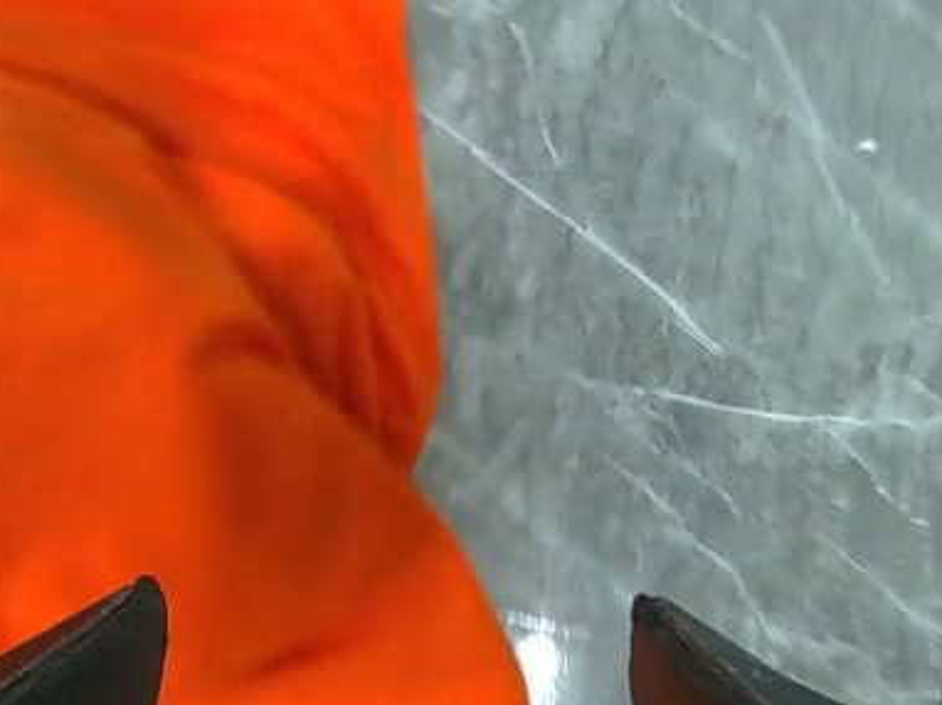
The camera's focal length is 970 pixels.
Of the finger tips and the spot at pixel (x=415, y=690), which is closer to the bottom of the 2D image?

The spot at pixel (x=415, y=690)

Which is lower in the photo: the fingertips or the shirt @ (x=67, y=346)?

The fingertips

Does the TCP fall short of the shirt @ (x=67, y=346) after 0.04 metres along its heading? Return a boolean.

True

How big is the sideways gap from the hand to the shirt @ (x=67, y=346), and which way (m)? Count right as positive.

-0.072

